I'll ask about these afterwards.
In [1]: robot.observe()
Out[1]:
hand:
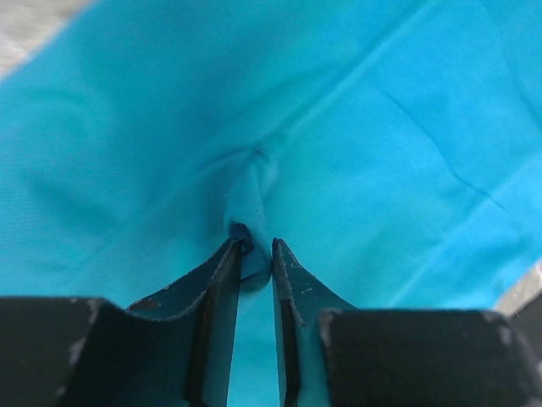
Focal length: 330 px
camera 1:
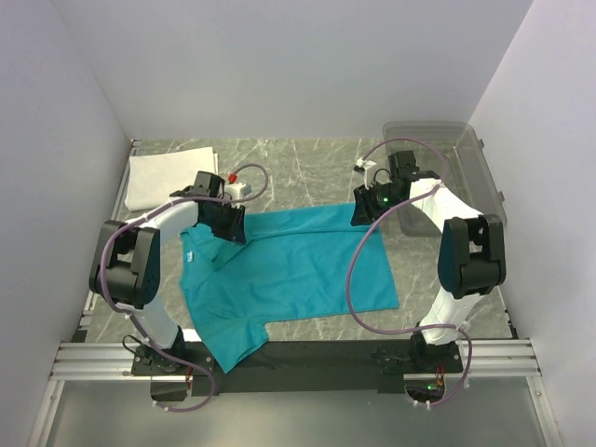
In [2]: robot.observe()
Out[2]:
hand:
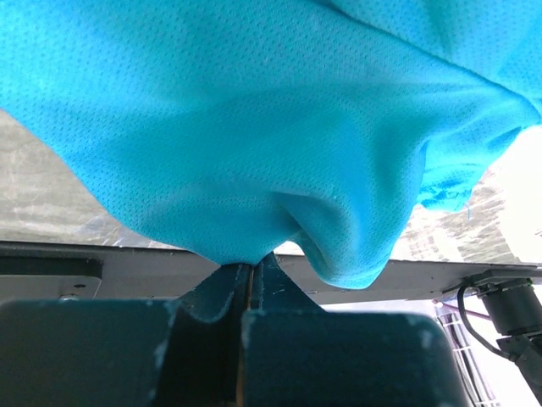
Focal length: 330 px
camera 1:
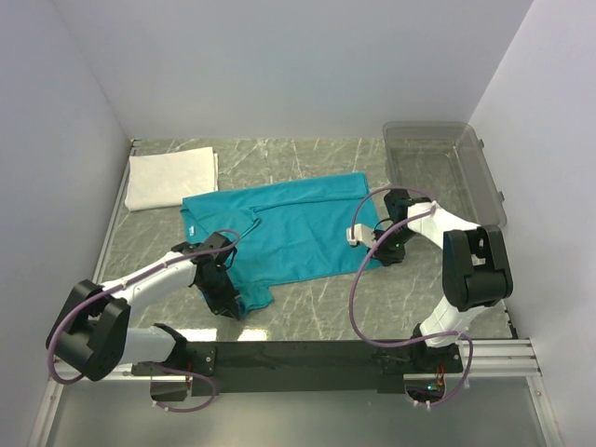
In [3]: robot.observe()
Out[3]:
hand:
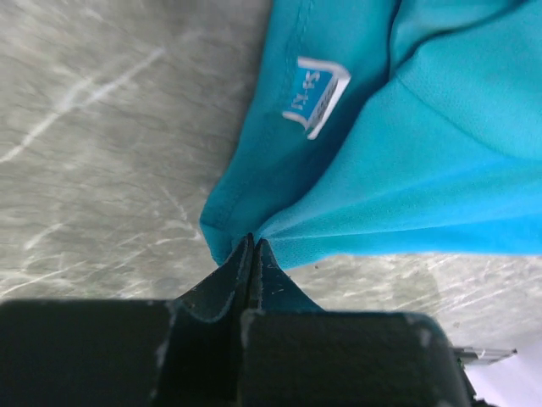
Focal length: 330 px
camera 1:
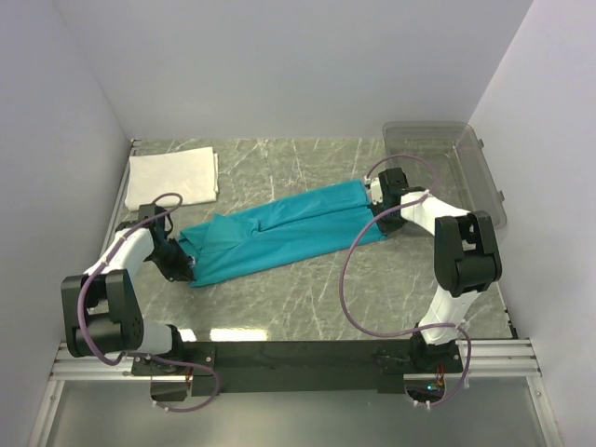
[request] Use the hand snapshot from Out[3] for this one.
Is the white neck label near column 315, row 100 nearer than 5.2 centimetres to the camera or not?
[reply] No
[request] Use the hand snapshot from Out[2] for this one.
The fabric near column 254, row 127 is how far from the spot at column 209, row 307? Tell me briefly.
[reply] Looks like 5.0 centimetres.
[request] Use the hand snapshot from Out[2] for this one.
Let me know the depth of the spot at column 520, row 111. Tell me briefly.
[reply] Close to 10.3 centimetres.
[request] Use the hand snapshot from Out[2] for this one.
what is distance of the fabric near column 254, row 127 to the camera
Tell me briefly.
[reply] Close to 9.4 centimetres.
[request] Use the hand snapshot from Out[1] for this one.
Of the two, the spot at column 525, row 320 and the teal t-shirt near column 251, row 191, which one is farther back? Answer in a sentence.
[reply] The spot at column 525, row 320, it's more distant.
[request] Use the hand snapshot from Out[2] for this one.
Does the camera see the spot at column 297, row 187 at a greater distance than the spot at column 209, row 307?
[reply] Yes
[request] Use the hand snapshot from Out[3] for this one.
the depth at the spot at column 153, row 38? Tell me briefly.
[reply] Roughly 10.2 centimetres.
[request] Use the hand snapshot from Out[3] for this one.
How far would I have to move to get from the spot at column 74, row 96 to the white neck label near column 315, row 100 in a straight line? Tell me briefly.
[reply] Somewhere around 8.4 centimetres.
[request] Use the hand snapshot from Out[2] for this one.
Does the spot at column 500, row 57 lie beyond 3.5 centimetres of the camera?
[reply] Yes
